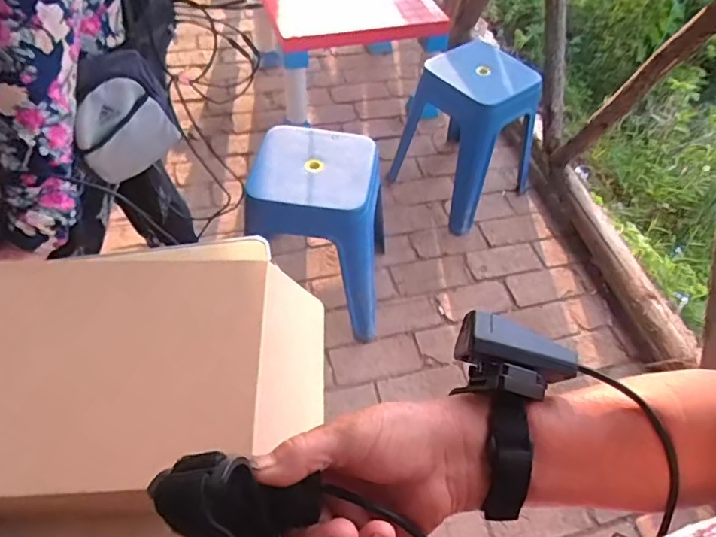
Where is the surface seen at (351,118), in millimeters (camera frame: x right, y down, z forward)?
(-23, -625, 2316)

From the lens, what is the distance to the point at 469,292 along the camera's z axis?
5.652ft

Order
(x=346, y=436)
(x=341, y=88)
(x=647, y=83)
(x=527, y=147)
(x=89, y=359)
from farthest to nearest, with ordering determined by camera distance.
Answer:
1. (x=341, y=88)
2. (x=527, y=147)
3. (x=647, y=83)
4. (x=89, y=359)
5. (x=346, y=436)

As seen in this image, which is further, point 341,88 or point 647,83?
point 341,88

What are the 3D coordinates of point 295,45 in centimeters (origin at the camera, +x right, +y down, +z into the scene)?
(-20.5, -74.8, 187.9)

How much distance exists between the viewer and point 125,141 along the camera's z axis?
981 millimetres

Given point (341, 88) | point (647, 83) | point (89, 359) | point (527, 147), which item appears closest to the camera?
point (89, 359)

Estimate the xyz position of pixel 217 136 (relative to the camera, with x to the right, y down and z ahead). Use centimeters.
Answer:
(-54.3, -51.6, 221.2)

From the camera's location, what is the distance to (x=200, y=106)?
7.079 ft

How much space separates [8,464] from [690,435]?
1.867 ft

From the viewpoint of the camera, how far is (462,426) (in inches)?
12.20

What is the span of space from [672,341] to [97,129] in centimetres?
148.7

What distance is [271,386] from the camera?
0.581 m

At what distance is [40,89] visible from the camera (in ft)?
2.279

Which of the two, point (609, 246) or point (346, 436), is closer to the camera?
point (346, 436)

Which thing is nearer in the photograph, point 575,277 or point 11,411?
point 11,411

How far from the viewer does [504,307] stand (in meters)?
1.714

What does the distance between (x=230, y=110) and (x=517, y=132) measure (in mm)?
1144

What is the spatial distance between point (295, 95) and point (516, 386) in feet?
6.304

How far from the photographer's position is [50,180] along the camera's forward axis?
0.737m

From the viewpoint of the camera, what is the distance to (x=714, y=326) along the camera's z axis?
1.322 metres

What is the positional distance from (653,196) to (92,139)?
2.462m

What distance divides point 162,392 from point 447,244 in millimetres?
1364
